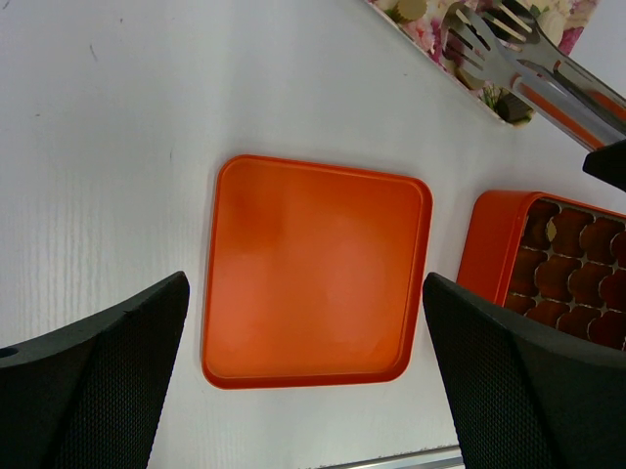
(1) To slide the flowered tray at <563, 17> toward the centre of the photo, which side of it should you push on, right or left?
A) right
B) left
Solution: A)
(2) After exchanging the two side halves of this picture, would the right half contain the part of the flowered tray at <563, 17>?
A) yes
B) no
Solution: B)
